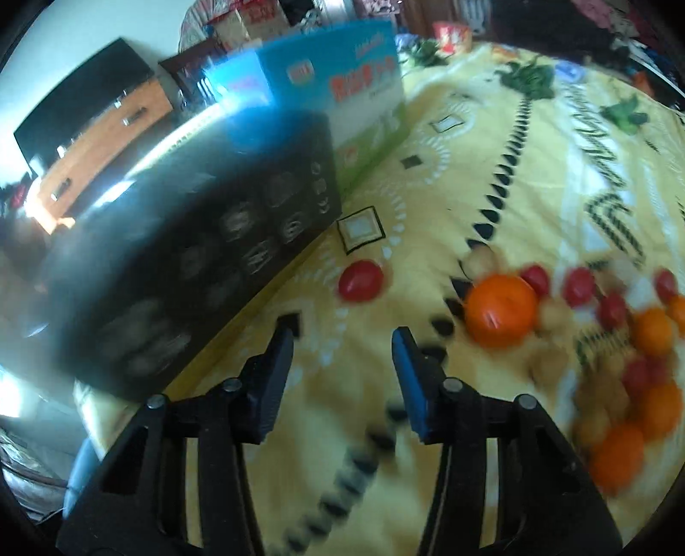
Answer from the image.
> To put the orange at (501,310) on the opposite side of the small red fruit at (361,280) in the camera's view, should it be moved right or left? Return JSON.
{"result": "left"}
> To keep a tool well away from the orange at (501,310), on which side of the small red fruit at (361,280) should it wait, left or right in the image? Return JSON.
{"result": "left"}
